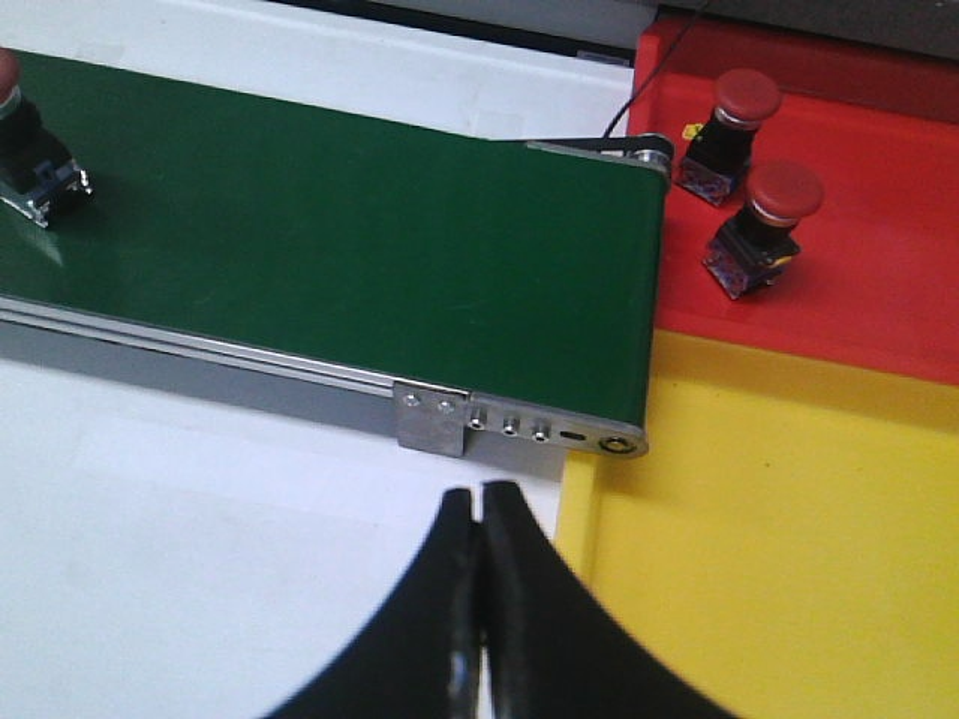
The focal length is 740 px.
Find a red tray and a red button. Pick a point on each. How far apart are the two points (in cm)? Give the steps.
Red tray: at (866, 298), depth ≈ 43.9 cm
Red button: at (746, 93), depth ≈ 41.2 cm
Offset across the image ≈ 13.8 cm
Depth offset = 43.9 - 41.2 = 2.7 cm
Straight-line distance = √(offset across the image² + depth offset²) = √(13.8² + 2.7²) = 14.1 cm
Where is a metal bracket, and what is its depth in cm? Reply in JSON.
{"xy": [430, 412], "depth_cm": 33.5}
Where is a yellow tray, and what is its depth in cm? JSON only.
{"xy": [776, 547], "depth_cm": 36.0}
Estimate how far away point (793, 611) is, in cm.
34.4
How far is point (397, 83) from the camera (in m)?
0.511
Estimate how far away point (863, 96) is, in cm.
51.4
